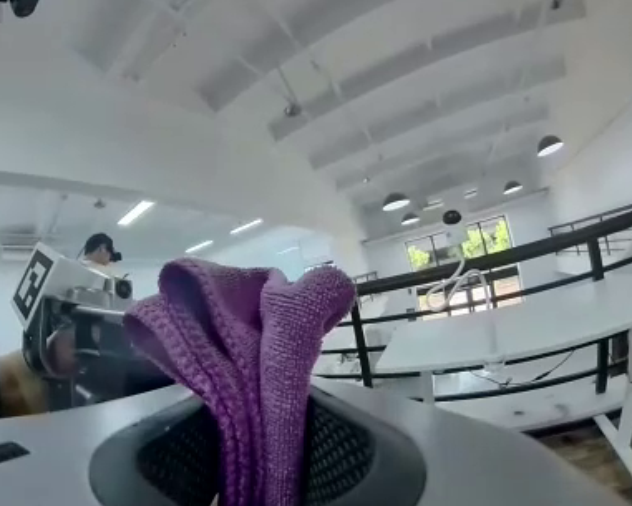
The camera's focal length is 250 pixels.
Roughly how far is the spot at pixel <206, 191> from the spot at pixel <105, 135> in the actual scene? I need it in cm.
Around 134.7 cm.

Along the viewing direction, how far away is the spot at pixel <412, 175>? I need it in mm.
6681 mm from the camera.

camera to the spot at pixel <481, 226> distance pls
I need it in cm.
About 793.9 cm.

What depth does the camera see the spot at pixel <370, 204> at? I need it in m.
The spot at pixel <370, 204> sits about 8.273 m away.

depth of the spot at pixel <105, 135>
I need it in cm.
It's 168.4 cm away.

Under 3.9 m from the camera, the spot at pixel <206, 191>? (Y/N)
Y

